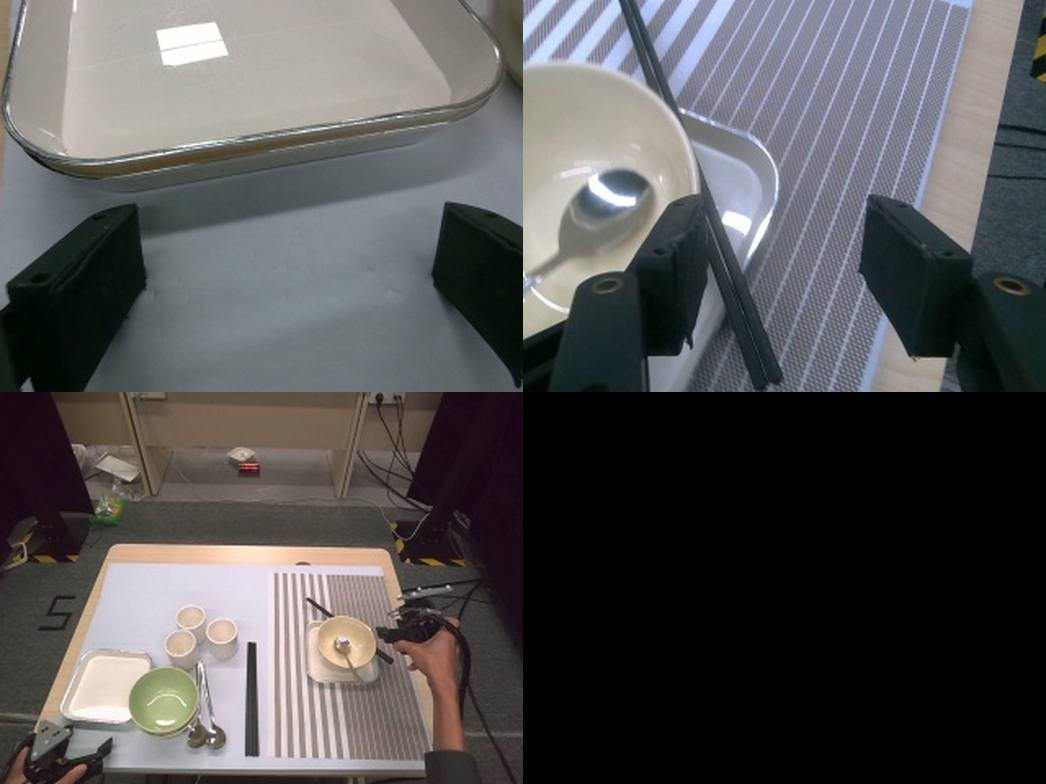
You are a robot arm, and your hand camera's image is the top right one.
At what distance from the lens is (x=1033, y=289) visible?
0.07 m

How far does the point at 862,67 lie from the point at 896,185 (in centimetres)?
8.2

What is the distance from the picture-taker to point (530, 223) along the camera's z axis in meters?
0.16

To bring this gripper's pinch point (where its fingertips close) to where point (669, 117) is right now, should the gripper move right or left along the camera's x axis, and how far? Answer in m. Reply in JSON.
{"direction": "left", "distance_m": 0.042}

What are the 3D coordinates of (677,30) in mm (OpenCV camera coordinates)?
(-72, -111, 232)

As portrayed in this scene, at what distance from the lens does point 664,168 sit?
0.16 metres

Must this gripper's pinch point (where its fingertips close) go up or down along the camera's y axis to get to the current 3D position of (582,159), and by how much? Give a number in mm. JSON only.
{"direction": "up", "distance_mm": 25}

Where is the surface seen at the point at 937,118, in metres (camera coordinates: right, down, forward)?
(0.093, -0.048, 0.226)

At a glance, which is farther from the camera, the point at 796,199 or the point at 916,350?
the point at 796,199

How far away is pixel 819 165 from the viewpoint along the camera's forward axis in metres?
0.21

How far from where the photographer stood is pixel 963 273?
0.07 metres

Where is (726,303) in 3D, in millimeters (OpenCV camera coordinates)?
(-26, 48, 159)

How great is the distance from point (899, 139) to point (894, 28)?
85 millimetres

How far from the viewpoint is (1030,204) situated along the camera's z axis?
982mm

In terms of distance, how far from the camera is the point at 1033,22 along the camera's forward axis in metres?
1.19

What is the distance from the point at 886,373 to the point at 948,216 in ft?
0.32

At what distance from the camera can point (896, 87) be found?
23.1 centimetres

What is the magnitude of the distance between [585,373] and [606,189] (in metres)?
0.13

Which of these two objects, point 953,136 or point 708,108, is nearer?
point 708,108

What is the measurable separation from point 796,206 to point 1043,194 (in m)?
1.04

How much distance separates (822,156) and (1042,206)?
100.9cm

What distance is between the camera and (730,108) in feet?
0.70

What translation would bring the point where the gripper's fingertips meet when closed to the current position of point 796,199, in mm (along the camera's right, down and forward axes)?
(8, -4, 87)

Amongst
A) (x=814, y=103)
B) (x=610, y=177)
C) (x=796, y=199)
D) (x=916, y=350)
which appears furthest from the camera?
(x=814, y=103)

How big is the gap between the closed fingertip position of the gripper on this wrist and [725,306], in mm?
69

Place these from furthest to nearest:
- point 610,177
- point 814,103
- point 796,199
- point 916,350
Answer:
point 814,103, point 796,199, point 610,177, point 916,350

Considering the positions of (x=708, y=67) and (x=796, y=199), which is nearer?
(x=796, y=199)
